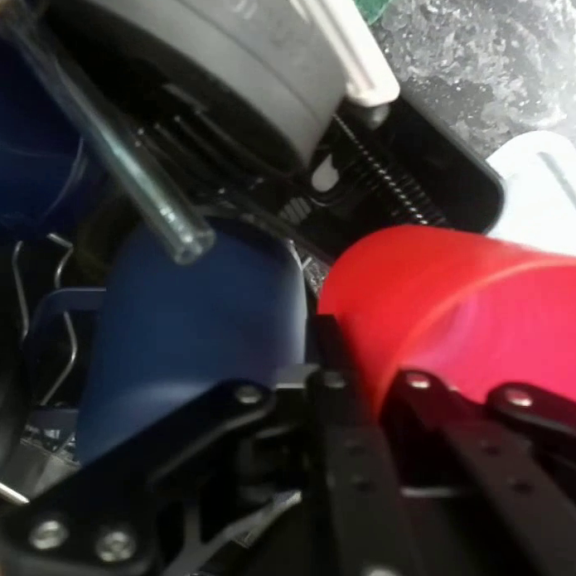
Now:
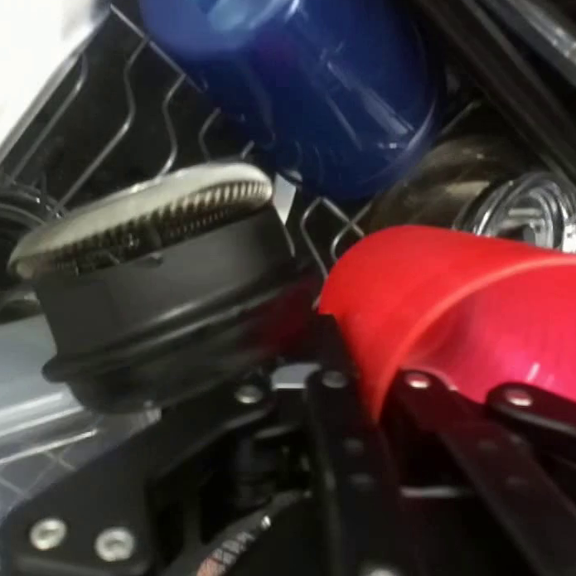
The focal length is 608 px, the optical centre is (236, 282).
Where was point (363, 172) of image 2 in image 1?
[21, 218]
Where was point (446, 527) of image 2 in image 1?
on the gripper
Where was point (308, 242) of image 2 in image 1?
[28, 274]
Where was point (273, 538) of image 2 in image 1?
on the gripper
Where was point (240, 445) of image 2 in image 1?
on the gripper
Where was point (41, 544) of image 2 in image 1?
on the gripper
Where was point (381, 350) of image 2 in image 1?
on the gripper
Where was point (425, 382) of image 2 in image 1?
on the gripper
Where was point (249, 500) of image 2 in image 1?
on the gripper
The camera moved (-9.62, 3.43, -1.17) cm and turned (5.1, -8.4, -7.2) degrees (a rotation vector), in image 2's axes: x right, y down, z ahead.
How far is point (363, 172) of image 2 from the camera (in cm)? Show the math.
Same point in image 1: (21, 218)
Lens distortion: small
Without the rotation = (21, 218) rotated by (-5.1, 8.4, 7.2) degrees = (124, 254)
Disparity in x = 124 - 363 = -239 px
Pixels from centre = 124 - 236 = -112 px
Depth = (focal length · move right - pixels from centre · move ahead) / disparity = (608 · (-9.62) - (-112) · (-1.17)) / (-239) = (-5848.96 - 131.04) / (-239) = -5980 / (-239) = 25.0 cm
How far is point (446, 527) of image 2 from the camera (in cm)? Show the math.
Same point in image 1: it moves with the camera, so can't triangulate
Depth by eye ≈ 8.9 cm
